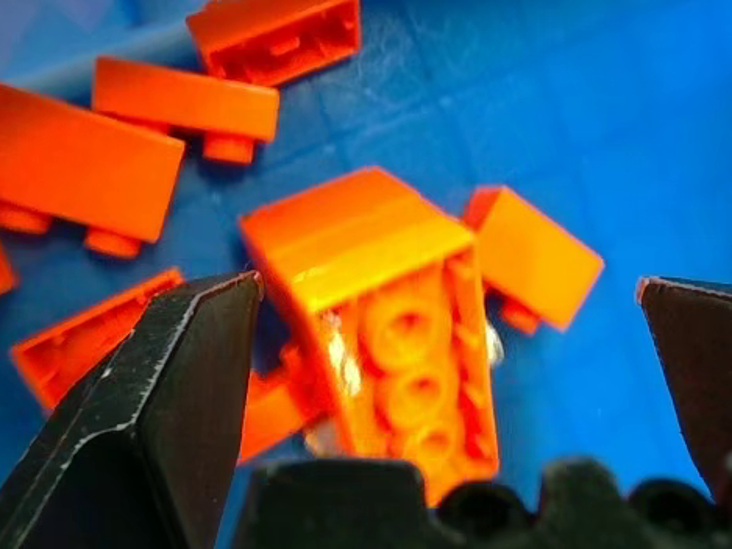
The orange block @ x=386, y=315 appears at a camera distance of 117 millimetres.
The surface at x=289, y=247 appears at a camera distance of 127 millimetres.
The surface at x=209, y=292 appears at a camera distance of 86 millimetres.
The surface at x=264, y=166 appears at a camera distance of 144 millimetres.
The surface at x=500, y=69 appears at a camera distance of 154 millimetres.
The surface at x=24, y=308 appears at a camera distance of 137 millimetres.
